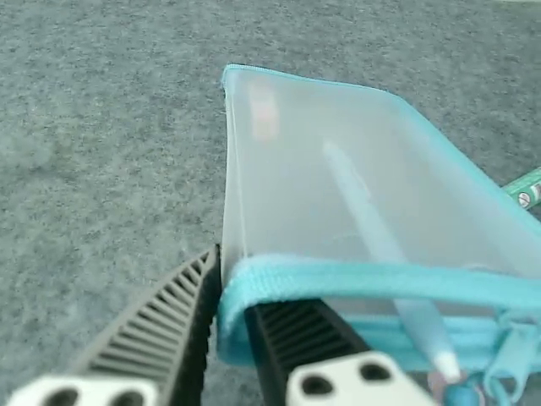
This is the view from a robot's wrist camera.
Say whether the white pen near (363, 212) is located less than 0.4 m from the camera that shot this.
yes
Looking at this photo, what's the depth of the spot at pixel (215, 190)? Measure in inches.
8.5 in, roughly.
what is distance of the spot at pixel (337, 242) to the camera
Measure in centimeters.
About 19.8 cm.
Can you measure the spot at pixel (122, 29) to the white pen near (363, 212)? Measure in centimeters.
21.8 cm or so.
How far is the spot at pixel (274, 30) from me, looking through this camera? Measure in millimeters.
That's 289 mm.
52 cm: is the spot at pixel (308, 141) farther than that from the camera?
no
